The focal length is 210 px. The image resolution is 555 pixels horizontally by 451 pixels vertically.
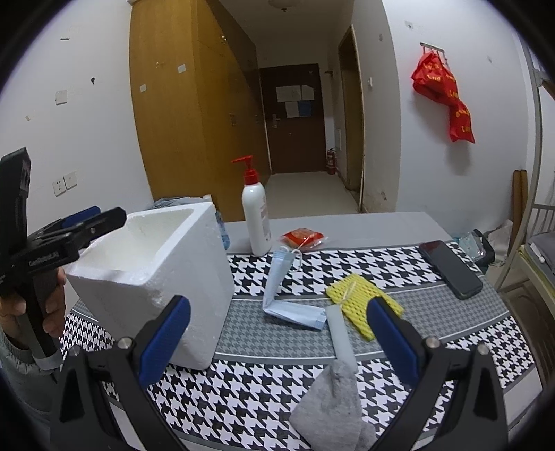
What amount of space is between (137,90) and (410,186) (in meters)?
2.098

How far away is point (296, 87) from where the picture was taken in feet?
9.901

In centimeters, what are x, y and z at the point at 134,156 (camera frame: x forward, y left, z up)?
(126.2, 109.4, 60.7)

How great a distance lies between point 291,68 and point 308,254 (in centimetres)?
379.3

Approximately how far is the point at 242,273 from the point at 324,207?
2164 mm

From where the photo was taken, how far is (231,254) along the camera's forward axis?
457 millimetres

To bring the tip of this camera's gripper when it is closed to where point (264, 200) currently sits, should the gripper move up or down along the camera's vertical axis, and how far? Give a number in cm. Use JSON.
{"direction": "up", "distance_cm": 10.6}

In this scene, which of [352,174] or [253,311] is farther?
[352,174]

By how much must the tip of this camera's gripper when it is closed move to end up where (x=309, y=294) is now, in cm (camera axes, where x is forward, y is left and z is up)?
(20.5, -5.0, -5.7)

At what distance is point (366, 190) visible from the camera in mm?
1931

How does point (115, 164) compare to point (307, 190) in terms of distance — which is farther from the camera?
point (307, 190)

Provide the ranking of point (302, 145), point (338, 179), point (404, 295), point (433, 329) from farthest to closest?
point (302, 145) → point (338, 179) → point (404, 295) → point (433, 329)

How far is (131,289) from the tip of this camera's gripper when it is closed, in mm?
130

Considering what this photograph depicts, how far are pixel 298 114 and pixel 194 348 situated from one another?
384.0 cm

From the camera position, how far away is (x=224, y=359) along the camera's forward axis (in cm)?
24.3

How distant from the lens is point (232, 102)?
1785 millimetres

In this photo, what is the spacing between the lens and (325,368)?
0.209 metres

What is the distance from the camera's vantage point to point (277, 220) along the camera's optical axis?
0.566 m

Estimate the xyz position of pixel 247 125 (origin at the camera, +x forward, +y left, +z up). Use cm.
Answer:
(234.4, 37.8, 135.5)

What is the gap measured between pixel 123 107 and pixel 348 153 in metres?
2.574

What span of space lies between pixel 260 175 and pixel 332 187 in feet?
3.528

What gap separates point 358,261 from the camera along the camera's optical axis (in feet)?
1.266

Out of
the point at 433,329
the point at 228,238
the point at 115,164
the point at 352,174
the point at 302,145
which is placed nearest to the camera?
the point at 433,329

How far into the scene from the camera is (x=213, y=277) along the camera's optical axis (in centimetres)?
27.3

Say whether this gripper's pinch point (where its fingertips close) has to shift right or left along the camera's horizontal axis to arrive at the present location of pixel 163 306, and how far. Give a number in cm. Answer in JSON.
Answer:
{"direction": "left", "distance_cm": 10.3}

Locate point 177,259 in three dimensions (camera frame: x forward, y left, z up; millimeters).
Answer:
(193, 99, -23)

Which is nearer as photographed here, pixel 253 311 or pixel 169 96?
pixel 253 311
